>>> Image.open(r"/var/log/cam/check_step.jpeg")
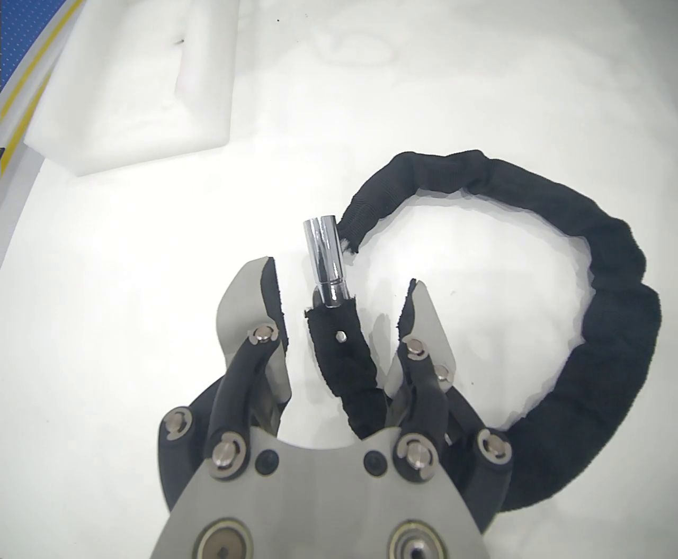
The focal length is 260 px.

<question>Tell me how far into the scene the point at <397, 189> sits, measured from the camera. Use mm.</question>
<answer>165 mm</answer>
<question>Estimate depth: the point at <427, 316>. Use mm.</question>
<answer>101 mm</answer>
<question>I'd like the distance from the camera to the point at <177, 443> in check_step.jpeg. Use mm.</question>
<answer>65 mm</answer>
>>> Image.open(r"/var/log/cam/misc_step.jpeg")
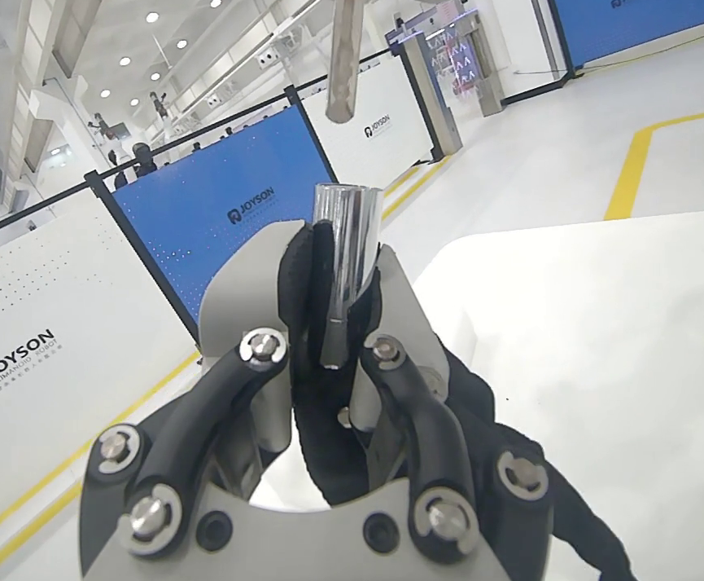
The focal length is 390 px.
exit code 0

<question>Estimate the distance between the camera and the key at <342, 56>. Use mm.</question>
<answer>92 mm</answer>
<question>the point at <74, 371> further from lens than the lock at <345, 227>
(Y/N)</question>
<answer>Y</answer>
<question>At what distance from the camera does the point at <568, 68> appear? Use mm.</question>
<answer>4297 mm</answer>
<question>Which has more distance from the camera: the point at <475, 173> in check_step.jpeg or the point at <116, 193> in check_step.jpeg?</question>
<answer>the point at <116, 193> in check_step.jpeg</answer>
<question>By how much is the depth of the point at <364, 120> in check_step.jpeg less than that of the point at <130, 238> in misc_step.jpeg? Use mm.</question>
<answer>1844 mm</answer>
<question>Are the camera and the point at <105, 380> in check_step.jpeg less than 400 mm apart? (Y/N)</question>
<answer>Y</answer>
